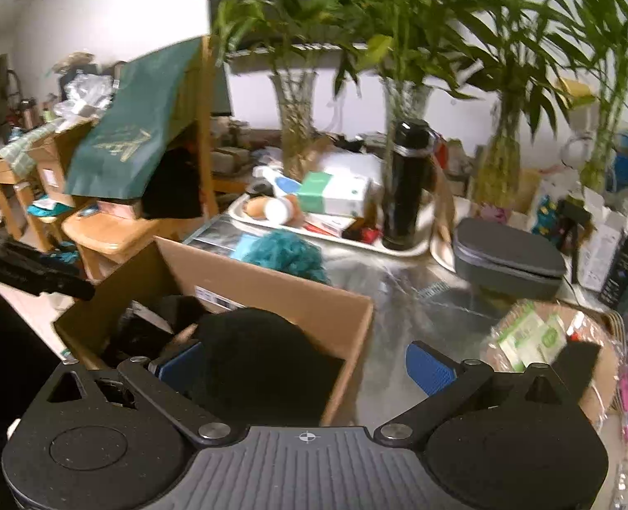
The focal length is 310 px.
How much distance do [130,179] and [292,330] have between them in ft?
2.30

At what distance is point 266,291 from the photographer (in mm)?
291

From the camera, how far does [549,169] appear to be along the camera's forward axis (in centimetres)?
81.4

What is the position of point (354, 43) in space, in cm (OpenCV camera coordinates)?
(8.9, -45.9, 55.5)

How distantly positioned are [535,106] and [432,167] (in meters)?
0.34

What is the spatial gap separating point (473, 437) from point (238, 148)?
1.26 meters

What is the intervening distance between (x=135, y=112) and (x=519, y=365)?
1121 mm

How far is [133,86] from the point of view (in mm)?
827

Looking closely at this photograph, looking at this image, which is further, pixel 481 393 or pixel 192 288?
pixel 192 288

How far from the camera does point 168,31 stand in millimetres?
1122

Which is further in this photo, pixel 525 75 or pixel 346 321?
pixel 525 75

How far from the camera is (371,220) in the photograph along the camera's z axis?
0.61 meters

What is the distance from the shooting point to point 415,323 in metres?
0.44

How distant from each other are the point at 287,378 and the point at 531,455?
20.1cm

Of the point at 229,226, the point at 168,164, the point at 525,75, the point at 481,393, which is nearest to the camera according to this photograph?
the point at 481,393

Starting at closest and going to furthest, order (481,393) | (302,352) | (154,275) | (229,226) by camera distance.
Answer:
(481,393), (302,352), (154,275), (229,226)

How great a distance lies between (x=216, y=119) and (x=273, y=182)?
79.7 centimetres

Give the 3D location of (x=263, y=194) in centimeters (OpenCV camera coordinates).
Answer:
(-11.3, -13.9, 69.1)

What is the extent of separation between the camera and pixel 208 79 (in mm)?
778

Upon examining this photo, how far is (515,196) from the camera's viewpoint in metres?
0.57

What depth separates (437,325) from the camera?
432mm

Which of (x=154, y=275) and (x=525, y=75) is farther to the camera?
(x=525, y=75)

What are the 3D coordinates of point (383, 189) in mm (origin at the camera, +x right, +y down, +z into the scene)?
(146, -139, 634)
